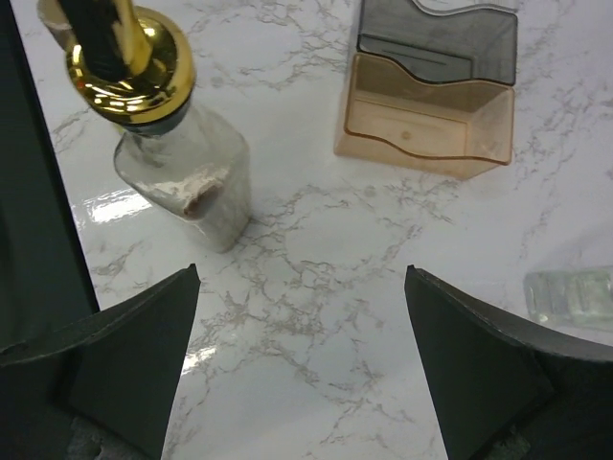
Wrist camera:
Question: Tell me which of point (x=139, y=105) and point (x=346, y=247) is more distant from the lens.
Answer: Of point (x=139, y=105) and point (x=346, y=247), the one sitting further away is point (x=346, y=247).

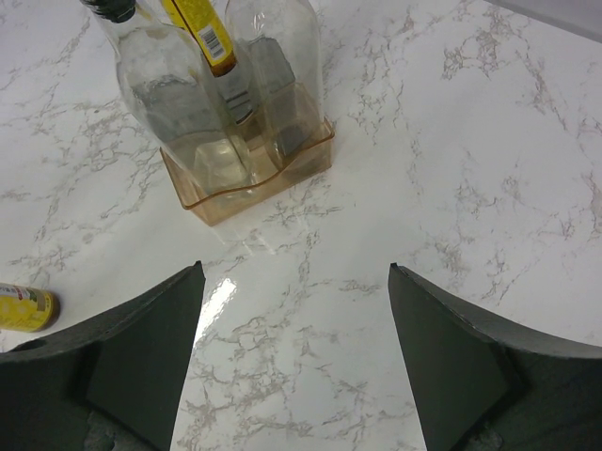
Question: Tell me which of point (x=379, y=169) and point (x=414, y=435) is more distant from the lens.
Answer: Of point (x=379, y=169) and point (x=414, y=435), the one sitting further away is point (x=379, y=169).

